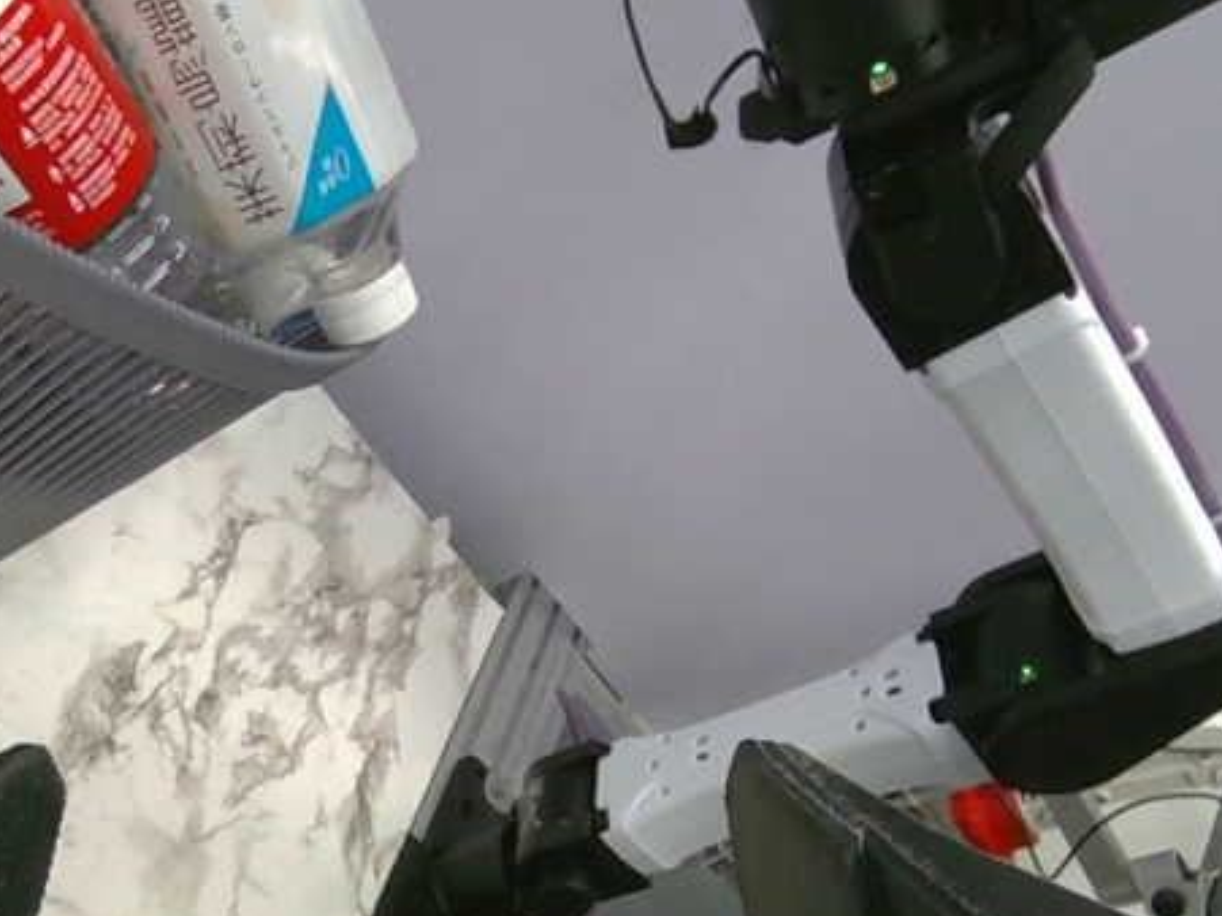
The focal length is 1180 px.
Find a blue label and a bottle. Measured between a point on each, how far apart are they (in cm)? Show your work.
Blue label: pixel (337, 185), depth ≈ 30.8 cm
Bottle: pixel (239, 28), depth ≈ 28.2 cm
Difference across the image ≈ 3.6 cm
Depth difference = 30.8 − 28.2 = 2.6 cm
Distance = √(difference across the image² + depth difference²) = √(3.6² + 2.6²) = 4.4 cm
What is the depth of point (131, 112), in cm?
28.4
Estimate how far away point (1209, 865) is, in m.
0.82
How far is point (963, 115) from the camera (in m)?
0.34
